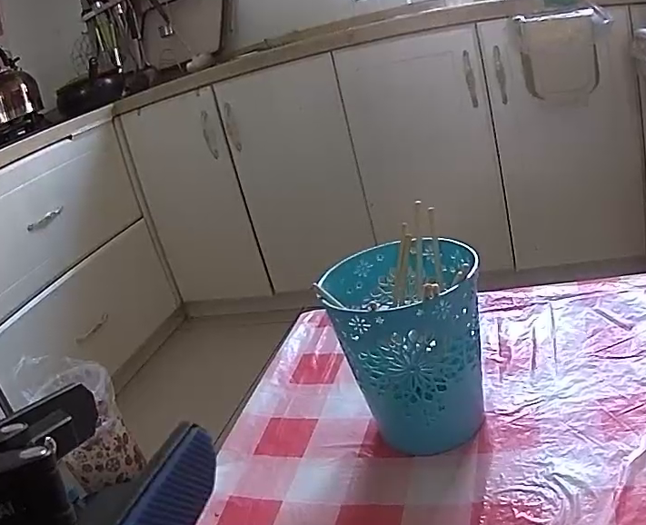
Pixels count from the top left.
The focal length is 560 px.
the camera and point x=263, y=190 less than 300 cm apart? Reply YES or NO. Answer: YES
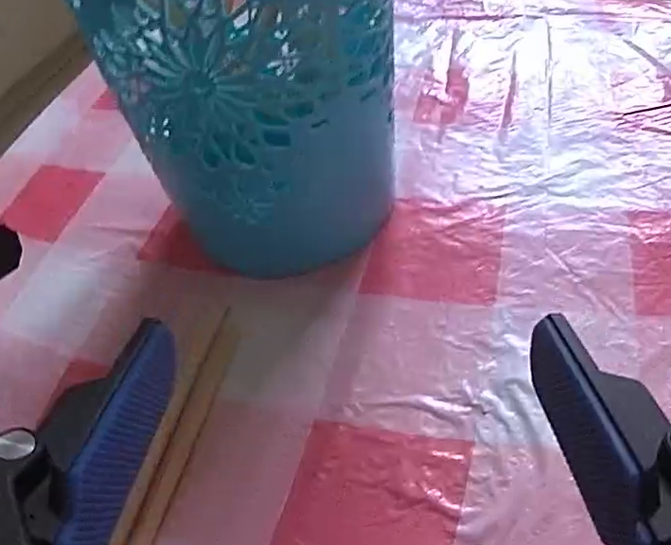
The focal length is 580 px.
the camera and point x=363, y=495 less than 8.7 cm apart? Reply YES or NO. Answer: NO
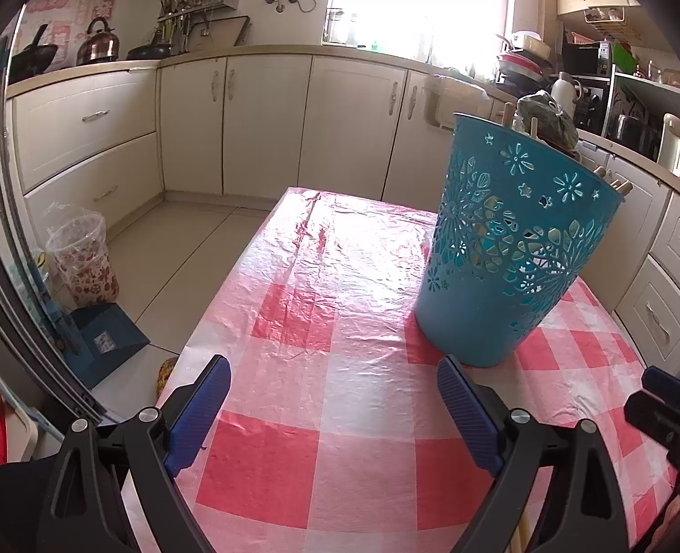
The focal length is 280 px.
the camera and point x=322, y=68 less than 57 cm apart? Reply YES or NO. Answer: NO
